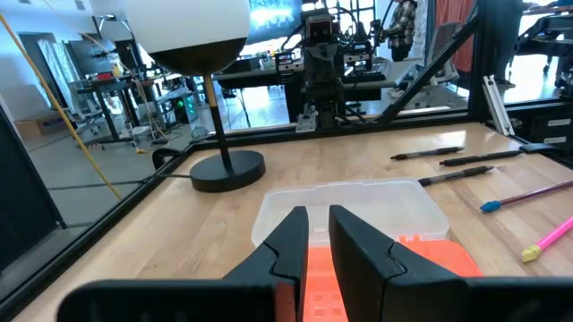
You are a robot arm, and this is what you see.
- the pink pen at [532, 253] distance (gripper tips): 30.8 cm
- the blue cap at [492, 206] depth along approach from the jaw tips: 23.4 cm
- the blue cap at [492, 206] sideways correction: right 25.2 cm
